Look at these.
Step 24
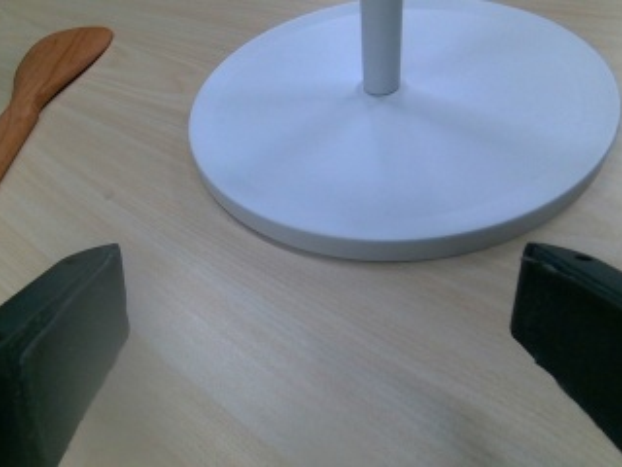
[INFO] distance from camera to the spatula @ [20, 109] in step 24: 10.5 inches
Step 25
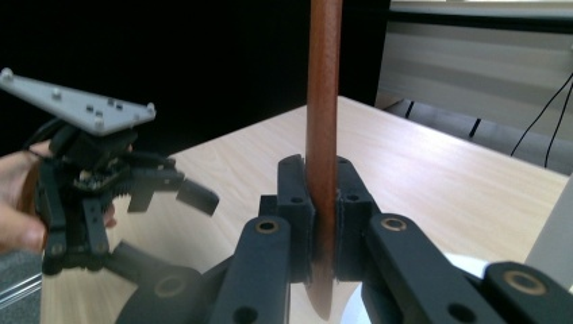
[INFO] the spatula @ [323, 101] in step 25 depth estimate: 3.0 inches
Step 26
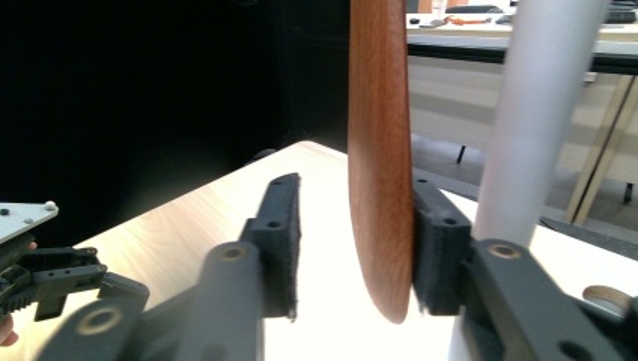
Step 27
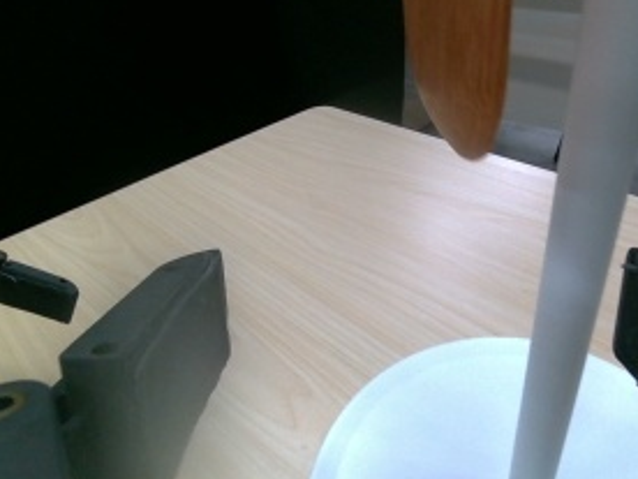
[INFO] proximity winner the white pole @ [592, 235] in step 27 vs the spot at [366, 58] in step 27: the white pole @ [592, 235] in step 27
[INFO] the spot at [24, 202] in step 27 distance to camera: 34.7 inches
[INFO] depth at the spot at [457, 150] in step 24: 7.3 inches
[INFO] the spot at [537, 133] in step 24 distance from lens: 7.3 inches
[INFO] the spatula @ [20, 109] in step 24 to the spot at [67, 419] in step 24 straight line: 11.0 inches
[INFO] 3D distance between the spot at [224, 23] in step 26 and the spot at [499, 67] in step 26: 39.3 inches
